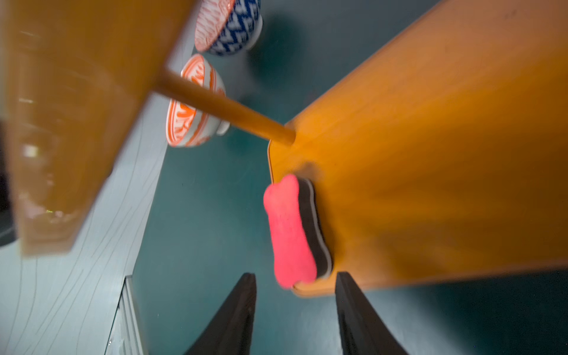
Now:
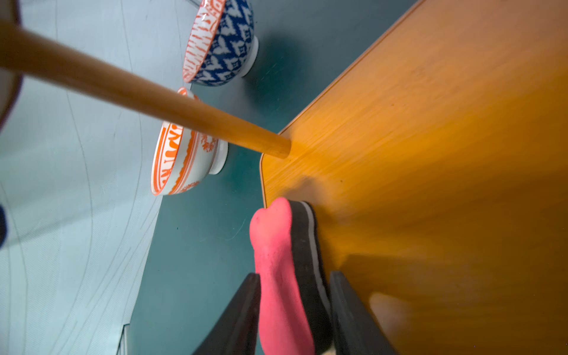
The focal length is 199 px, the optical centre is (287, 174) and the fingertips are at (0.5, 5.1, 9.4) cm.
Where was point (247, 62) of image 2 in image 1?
[253, 37]
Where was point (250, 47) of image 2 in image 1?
[256, 23]
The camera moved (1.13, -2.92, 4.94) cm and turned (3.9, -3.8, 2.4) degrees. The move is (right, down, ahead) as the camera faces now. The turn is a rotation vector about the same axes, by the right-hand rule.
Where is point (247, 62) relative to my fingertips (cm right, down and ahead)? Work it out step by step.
Match in image 1: (253, 37)
Lens distortion: small
Without the rotation = (253, 37) rotated by (-3.9, 3.8, -2.4) degrees = (262, 58)
Parallax in x = 262 - 247 = 15 px
Pixels from centre = 262 - 287 = -25 px
Depth = (focal length * move right - pixels from centre * move ahead) / parallax = (199 * 1.13 - (-25) * 4.94) / 15 = (224.87 - (-123.5)) / 15 = 348.37 / 15 = 23.2 cm
Right of the camera ~ -4.7 cm
Down from the camera ~ -12.1 cm
From the fingertips = (right, down, depth) - fingertips = (-4.7, -12.1, 23.2) - (0.5, 5.1, 9.4) = (-5.2, -17.2, 13.8) cm
Would the fingertips close on that exact spot? no
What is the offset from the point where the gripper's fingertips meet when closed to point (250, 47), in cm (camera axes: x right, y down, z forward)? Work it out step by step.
Match in image 1: (256, 23)
Lens distortion: small
Without the rotation = (256, 23) rotated by (-3.9, 3.8, -2.4) degrees = (265, 46)
Parallax in x = 265 - 250 = 15 px
Pixels from centre = 265 - 287 = -22 px
Depth = (focal length * move right - pixels from centre * move ahead) / parallax = (199 * 1.13 - (-22) * 4.94) / 15 = (224.87 - (-108.68)) / 15 = 333.55 / 15 = 22.2 cm
Right of the camera ~ -4.2 cm
Down from the camera ~ -13.2 cm
From the fingertips = (right, down, depth) - fingertips = (-4.2, -13.2, 22.2) - (0.5, 5.1, 9.4) = (-4.7, -18.3, 12.8) cm
Would the fingertips close on that exact spot? no
